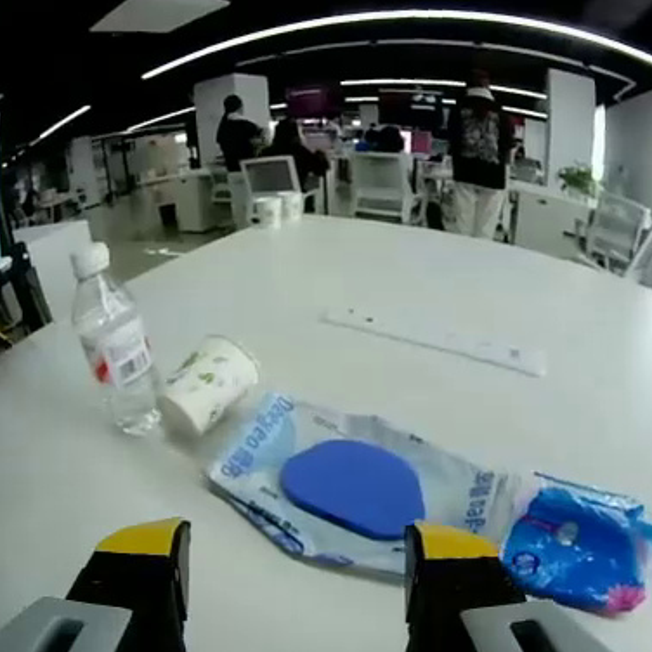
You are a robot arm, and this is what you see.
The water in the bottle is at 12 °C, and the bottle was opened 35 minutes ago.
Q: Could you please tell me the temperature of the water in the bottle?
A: The water in the bottle is at 12 °C.
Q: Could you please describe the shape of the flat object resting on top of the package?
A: It is roughly oval with a slightly uneven, rounded outline.
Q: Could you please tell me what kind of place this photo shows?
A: An open-plan office
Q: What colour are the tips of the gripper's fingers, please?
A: Yellow and black
Q: real length of the cup near (208, 384) (inches)?
A: approximately 3.9 in
